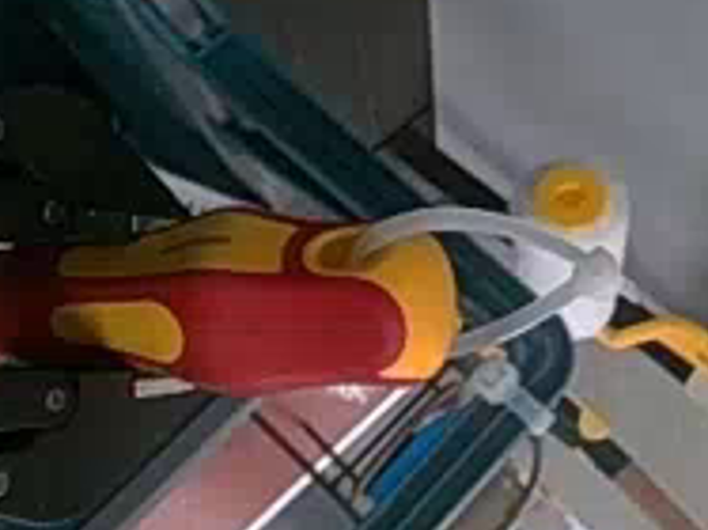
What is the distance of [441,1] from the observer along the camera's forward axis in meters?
0.501

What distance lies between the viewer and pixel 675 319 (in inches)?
11.64

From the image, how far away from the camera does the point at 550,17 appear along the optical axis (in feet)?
1.393

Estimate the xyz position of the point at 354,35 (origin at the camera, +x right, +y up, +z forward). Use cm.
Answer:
(0.3, 13.8, 51.4)

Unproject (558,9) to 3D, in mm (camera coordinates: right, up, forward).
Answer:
(105, 131, 416)

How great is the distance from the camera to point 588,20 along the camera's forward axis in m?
0.401

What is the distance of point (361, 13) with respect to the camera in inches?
19.77

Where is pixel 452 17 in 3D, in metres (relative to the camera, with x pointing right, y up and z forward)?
(0.061, 0.149, 0.502)

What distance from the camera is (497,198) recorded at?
0.576 meters

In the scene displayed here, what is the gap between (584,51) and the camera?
0.418m

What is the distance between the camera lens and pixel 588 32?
407 millimetres

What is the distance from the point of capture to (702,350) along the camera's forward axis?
0.288m
